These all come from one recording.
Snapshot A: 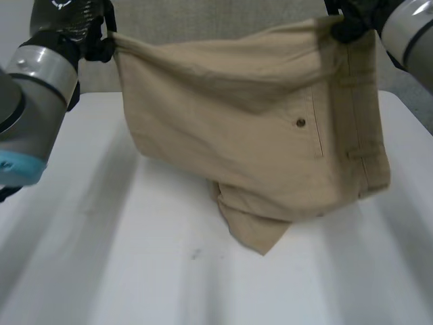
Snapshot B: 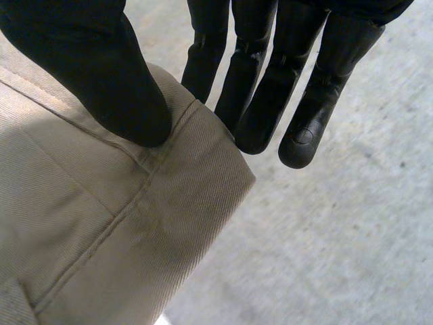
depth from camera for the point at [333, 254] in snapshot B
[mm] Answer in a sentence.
Judging by eye, the point at [333, 254] in snapshot B is 532 mm from the camera.

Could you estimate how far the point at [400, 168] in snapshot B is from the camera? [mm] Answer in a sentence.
The point at [400, 168] in snapshot B is at a depth of 518 mm.

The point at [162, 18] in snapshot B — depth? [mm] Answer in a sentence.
The camera sees the point at [162, 18] in snapshot B at a depth of 696 mm.

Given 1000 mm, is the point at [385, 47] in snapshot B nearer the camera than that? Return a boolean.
True

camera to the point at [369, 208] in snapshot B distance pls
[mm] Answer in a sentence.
Judging by eye, the point at [369, 208] in snapshot B is 525 mm from the camera.

